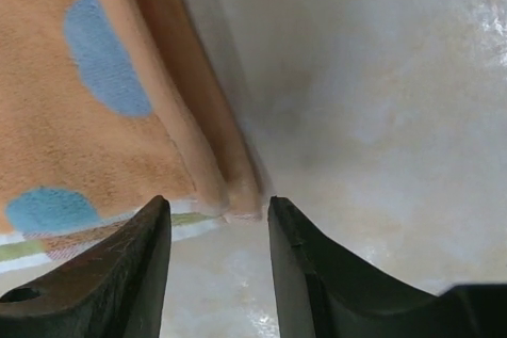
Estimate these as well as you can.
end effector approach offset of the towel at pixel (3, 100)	0.040m.
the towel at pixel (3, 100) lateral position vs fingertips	0.081m left.
